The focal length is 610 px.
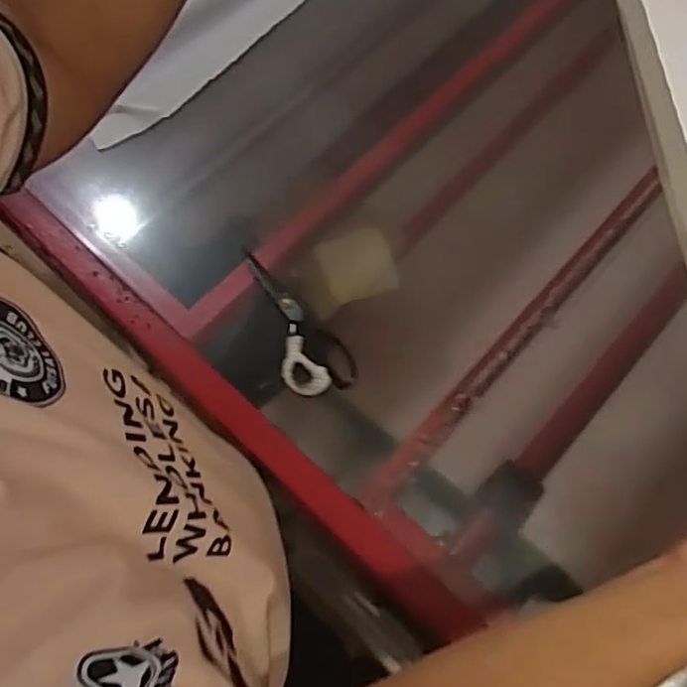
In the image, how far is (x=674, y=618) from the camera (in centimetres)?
40.1

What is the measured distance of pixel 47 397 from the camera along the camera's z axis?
0.30m

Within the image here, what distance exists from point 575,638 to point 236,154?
1.05m

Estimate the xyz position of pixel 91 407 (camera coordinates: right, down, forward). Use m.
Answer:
(-0.139, 0.035, 0.334)

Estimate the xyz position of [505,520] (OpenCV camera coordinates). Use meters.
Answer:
(0.235, 0.256, 0.878)

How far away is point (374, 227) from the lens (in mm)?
1147

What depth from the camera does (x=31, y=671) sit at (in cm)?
21.6

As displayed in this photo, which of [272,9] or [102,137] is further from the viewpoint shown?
[272,9]

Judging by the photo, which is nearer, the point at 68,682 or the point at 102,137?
the point at 68,682

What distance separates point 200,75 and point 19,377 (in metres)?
0.77

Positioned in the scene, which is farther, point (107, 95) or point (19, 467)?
point (107, 95)

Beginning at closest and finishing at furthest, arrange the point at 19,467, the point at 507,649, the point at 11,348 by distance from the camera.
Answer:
the point at 19,467, the point at 11,348, the point at 507,649

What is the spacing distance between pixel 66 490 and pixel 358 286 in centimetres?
89.2

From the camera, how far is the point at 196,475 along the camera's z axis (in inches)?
16.52

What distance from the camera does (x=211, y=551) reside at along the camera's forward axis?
1.299 ft

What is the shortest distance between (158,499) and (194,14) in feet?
3.08

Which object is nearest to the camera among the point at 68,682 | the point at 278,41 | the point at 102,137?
the point at 68,682

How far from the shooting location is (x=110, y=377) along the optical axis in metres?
0.37

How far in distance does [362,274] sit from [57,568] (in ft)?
3.04

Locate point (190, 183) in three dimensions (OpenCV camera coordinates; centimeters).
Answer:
(-30.2, -31.5, 119.2)

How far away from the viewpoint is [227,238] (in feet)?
4.08

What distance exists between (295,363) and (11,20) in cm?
44.4

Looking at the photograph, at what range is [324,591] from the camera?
4.068 ft
